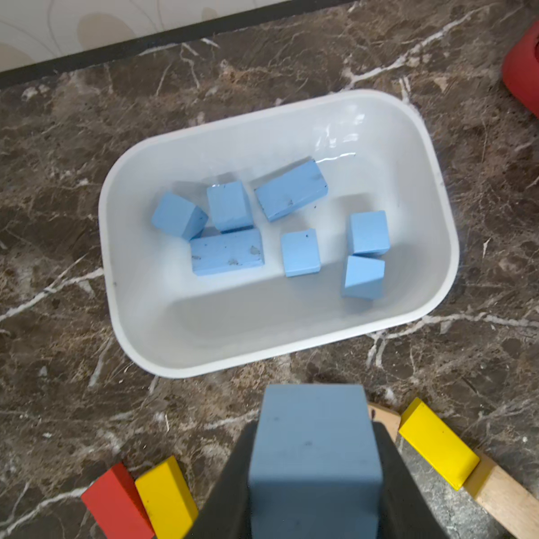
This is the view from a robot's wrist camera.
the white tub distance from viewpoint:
22 cm
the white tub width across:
16 cm
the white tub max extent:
24 cm
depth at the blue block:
8 cm
